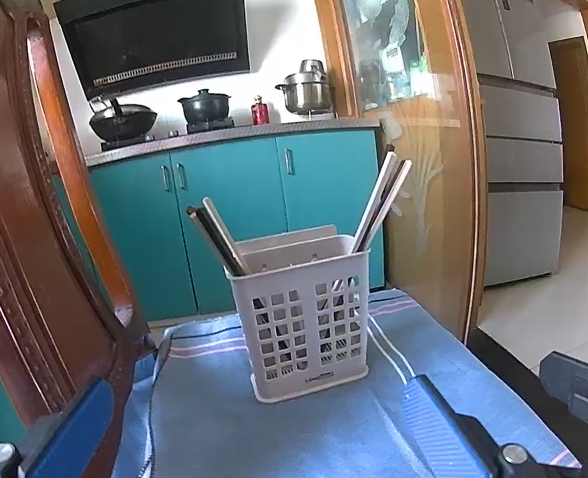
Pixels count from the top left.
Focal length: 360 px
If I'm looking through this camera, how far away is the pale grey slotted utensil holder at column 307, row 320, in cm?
35.0 cm
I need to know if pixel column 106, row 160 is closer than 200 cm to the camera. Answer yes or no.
Yes
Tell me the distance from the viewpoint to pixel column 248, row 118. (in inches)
71.0 in
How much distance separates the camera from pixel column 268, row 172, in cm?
139.4 cm
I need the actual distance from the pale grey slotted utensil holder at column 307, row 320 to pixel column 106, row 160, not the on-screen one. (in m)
1.239 m
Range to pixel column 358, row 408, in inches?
13.2 in
